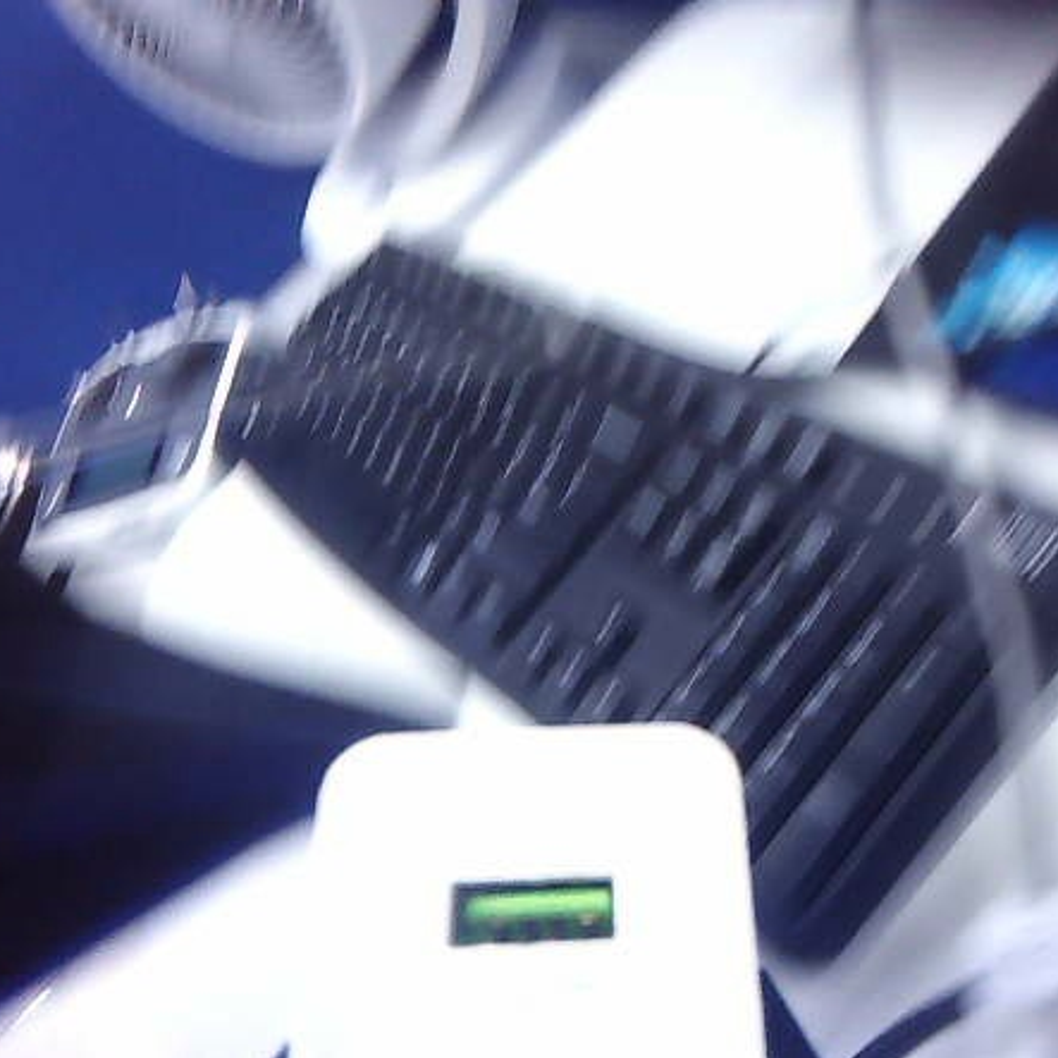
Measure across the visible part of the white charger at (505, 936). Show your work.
True size ≈ 3.3 cm
Edge pixels: (306, 936), (753, 936)
Size in pixels = 753 - 306 = 447 px
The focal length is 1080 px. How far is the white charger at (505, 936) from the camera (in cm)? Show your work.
Depth = focal length × true size / size in pixels = 1080 × 3.3 / 447 = 8.0 cm
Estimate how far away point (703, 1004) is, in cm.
7.7
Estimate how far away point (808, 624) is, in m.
0.31
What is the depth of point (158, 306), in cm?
71.5
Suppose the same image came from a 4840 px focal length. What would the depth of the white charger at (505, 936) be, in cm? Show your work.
Depth = focal length × true size / size in pixels = 4840 × 3.3 / 447 = 35.7 cm
